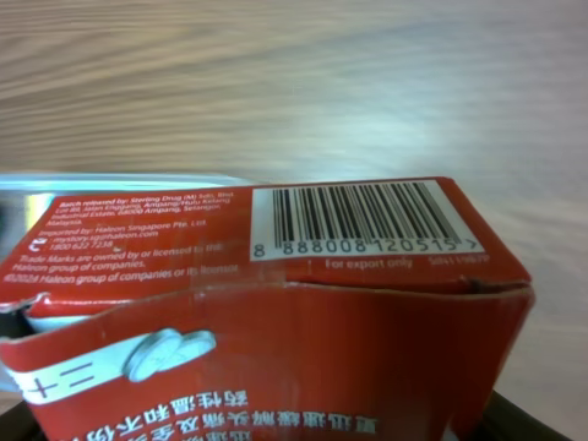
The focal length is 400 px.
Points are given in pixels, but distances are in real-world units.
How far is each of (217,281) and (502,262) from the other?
0.036 metres

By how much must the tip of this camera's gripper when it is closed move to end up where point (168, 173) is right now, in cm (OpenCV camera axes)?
(-9.5, -7.3, 22.3)

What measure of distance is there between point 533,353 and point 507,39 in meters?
0.210

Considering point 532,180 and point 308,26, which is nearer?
point 532,180

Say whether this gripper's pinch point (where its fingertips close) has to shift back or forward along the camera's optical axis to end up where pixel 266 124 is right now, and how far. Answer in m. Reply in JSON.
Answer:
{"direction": "forward", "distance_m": 0.207}

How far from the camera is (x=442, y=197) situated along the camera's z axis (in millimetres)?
66

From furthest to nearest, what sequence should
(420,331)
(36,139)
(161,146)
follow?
(36,139), (161,146), (420,331)

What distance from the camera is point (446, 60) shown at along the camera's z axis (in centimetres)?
27.9

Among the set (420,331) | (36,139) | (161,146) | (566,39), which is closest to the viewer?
(420,331)

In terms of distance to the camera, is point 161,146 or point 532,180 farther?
point 161,146

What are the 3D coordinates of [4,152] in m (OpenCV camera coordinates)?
(-0.268, -0.063, 0.345)

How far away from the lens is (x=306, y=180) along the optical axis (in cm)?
29.9

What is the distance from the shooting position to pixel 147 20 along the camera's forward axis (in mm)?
315

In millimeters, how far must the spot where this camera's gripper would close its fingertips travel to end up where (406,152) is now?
225

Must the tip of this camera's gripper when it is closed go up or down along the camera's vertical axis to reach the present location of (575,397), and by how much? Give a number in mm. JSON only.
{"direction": "down", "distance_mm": 82}

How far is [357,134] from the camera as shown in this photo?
0.291m

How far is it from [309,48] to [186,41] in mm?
99

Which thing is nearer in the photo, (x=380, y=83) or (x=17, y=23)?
(x=380, y=83)

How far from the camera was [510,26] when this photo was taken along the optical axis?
27.1 centimetres

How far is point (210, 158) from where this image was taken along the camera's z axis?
1.020ft

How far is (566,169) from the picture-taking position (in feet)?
0.885

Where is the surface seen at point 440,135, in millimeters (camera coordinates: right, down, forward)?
(100, -59, 282)

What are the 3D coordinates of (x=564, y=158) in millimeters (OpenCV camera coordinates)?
(174, -40, 270)

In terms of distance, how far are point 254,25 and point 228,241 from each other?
0.288 meters

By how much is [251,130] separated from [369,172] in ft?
0.309

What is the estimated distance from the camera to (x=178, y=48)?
0.312 meters

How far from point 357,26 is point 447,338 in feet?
0.928
